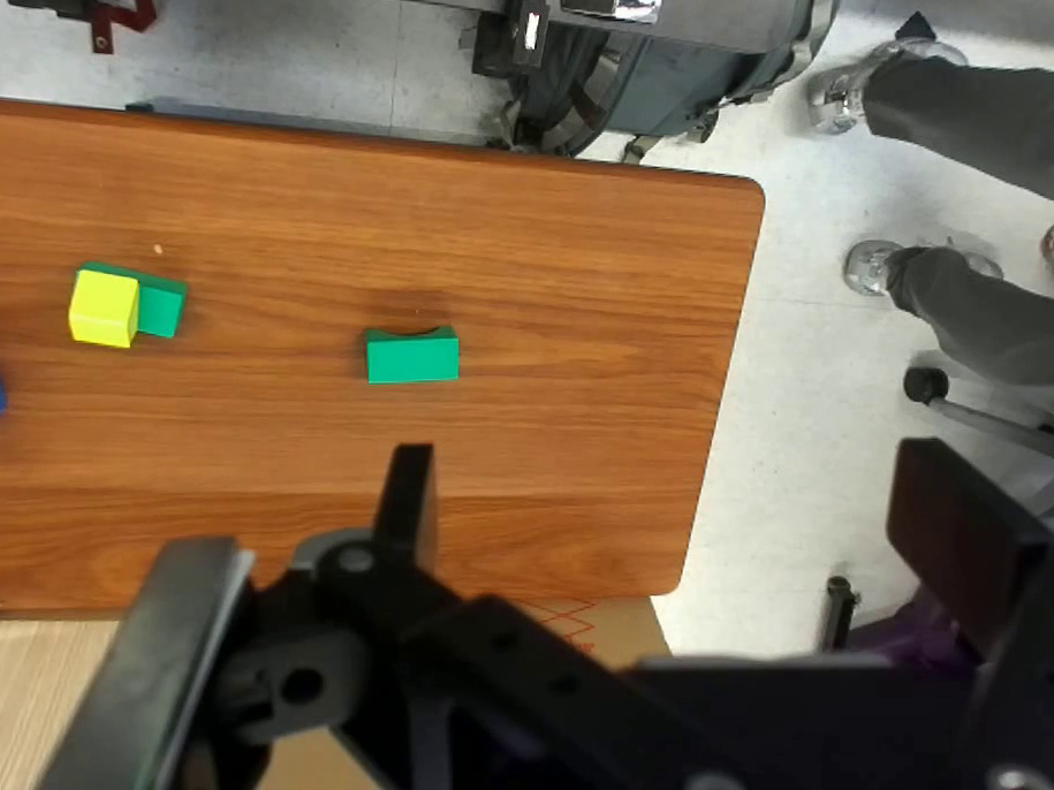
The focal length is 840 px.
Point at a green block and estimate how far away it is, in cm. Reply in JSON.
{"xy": [411, 359], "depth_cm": 53.9}
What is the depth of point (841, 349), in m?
1.460
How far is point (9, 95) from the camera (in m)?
1.102
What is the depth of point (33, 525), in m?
0.569
